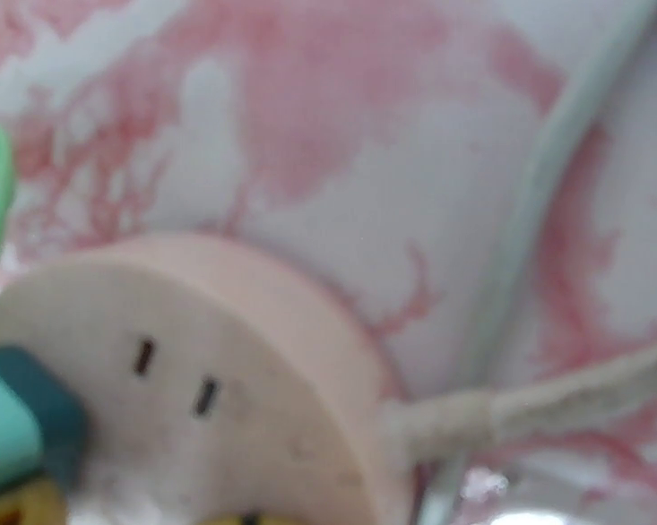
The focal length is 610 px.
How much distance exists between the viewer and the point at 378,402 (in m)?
0.10

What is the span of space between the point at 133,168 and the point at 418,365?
76mm

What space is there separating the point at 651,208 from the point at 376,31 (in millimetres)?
57

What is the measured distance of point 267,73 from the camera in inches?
4.41

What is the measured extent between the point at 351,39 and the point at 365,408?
0.211ft

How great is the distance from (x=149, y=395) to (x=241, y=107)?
2.30 inches

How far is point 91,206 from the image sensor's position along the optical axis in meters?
0.14

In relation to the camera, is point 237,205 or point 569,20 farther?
point 237,205

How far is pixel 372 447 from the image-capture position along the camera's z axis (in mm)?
90

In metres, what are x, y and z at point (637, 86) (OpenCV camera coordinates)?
(0.052, -0.028, 0.084)

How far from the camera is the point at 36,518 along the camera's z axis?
0.08 m

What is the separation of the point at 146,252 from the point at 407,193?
0.05 metres

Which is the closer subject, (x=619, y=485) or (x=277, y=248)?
(x=619, y=485)

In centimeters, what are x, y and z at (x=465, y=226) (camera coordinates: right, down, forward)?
(2.4, -0.6, 10.1)

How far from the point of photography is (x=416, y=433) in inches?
3.80

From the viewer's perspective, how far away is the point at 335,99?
0.352 ft

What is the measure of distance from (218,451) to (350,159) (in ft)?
0.18

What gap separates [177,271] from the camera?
9.1cm

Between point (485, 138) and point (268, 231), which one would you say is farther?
point (268, 231)

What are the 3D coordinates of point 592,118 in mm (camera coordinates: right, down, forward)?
(44, -23, 89)

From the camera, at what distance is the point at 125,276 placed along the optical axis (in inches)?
3.65
